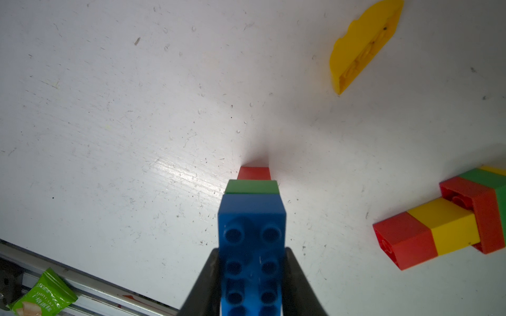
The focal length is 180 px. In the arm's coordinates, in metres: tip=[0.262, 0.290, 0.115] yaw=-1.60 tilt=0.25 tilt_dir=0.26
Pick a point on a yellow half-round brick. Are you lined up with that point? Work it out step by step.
Yellow half-round brick: pixel (364, 49)
Going straight down, the gripper lands at: (252, 257)
Gap right in the picture ≈ 0.081 m
Gap up in the picture ≈ 0.115 m
Picture right, in the arm's axes = (cos(yaw), sin(yaw)) = (cos(-1.60), sin(-1.60)) = (-0.029, -1.000)
Picture up, in the arm's axes = (-sin(yaw), cos(yaw)) = (1.000, -0.029)
Move = gap right × picture right + gap up × picture up = 0.081 × (-0.029, -1.000) + 0.115 × (1.000, -0.029) = (0.113, -0.084) m
New position = tip + move = (0.262, 0.290) + (0.113, -0.084) = (0.375, 0.206) m
Distance to move = √(0.113² + (-0.084)²) = 0.141 m
Lined up (within 0.02 m)? 0.141 ≥ 0.02, so no
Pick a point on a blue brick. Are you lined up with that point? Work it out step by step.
Blue brick: pixel (252, 218)
Going straight down, the gripper lands at: (252, 257)
Gap right in the picture ≈ 0.000 m
Gap up in the picture ≈ 0.027 m
Picture right, in the arm's axes = (cos(yaw), sin(yaw)) = (cos(-1.60), sin(-1.60)) = (-0.029, -1.000)
Picture up, in the arm's axes = (-sin(yaw), cos(yaw)) = (1.000, -0.029)
Move = gap right × picture right + gap up × picture up = 0.000 × (-0.029, -1.000) + 0.027 × (1.000, -0.029) = (0.027, -0.001) m
New position = tip + move = (0.262, 0.290) + (0.027, -0.001) = (0.289, 0.289) m
Distance to move = √(0.027² + (-0.001)²) = 0.027 m
Lined up (within 0.02 m)? 0.027 ≥ 0.02, so no
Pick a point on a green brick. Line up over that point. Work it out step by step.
Green brick: pixel (252, 187)
Going straight down, the gripper lands at: (252, 257)
Gap right in the picture ≈ -0.001 m
Gap up in the picture ≈ 0.030 m
Picture right, in the arm's axes = (cos(yaw), sin(yaw)) = (cos(-1.60), sin(-1.60)) = (-0.029, -1.000)
Picture up, in the arm's axes = (-sin(yaw), cos(yaw)) = (1.000, -0.029)
Move = gap right × picture right + gap up × picture up = -0.001 × (-0.029, -1.000) + 0.030 × (1.000, -0.029) = (0.030, 0.000) m
New position = tip + move = (0.262, 0.290) + (0.030, 0.000) = (0.292, 0.290) m
Distance to move = √(0.030² + 0.000²) = 0.030 m
Already lined up (within 0.02 m)? 0.030 ≥ 0.02, so no
